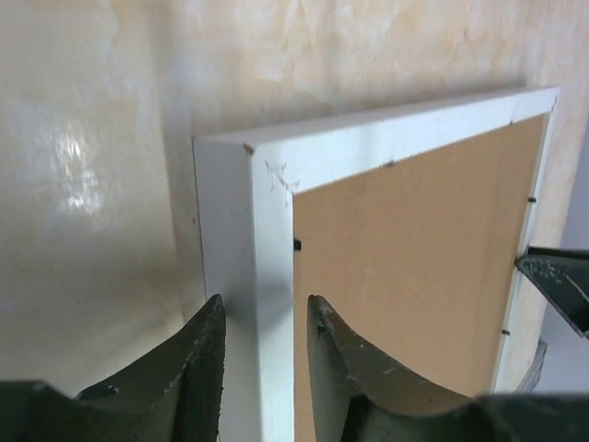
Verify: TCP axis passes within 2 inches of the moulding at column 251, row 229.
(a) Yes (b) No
(a)
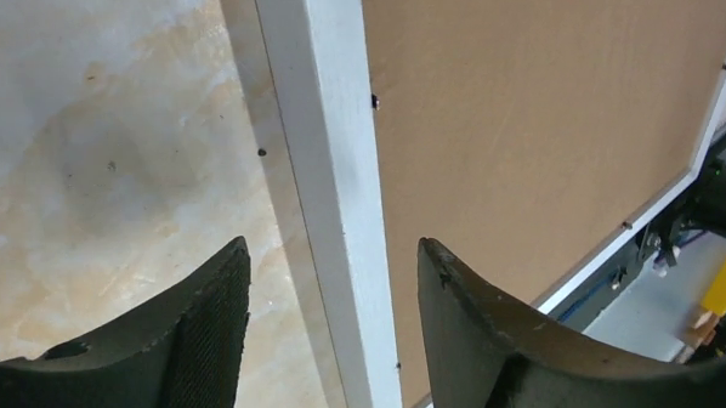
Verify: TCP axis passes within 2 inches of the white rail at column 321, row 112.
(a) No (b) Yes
(b)
